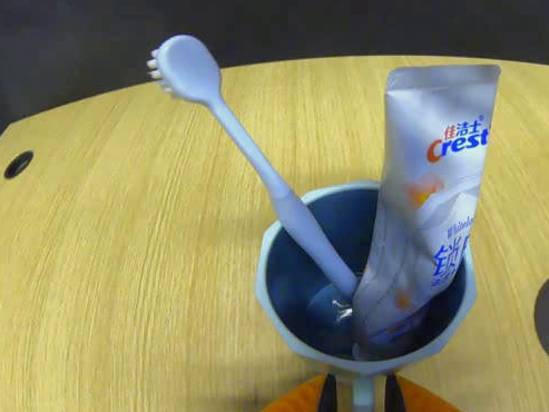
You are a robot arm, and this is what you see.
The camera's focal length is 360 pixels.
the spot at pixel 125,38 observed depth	382 millimetres
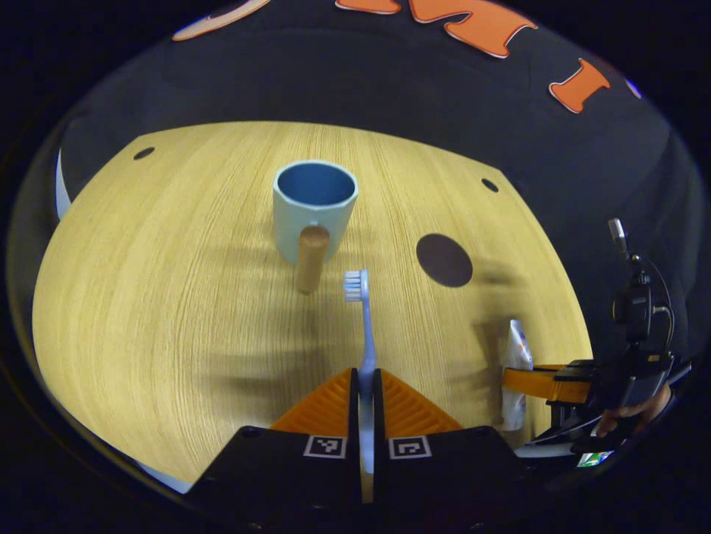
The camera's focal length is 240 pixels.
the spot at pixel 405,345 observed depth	241 millimetres
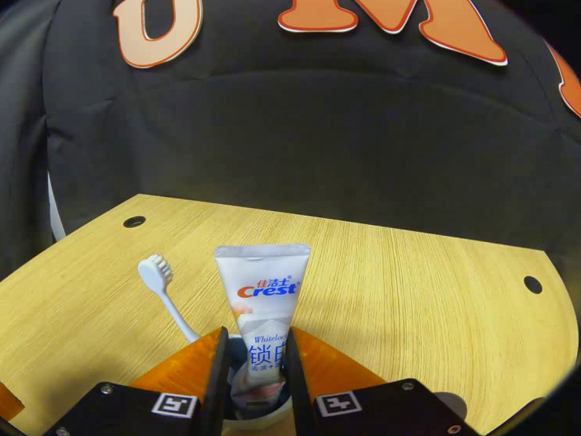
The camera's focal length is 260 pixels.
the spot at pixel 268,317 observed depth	110 millimetres
